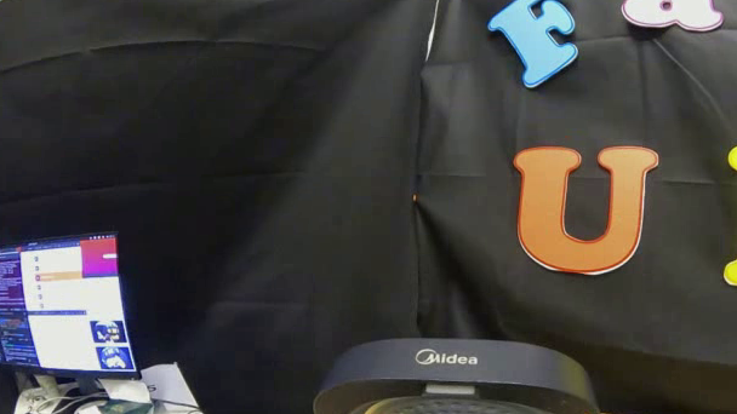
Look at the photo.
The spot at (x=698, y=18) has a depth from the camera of forty-six centimetres.
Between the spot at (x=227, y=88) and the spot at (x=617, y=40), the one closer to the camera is the spot at (x=617, y=40).
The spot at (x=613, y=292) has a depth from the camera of fifty-nine centimetres.
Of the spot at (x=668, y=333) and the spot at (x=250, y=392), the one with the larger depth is the spot at (x=250, y=392).
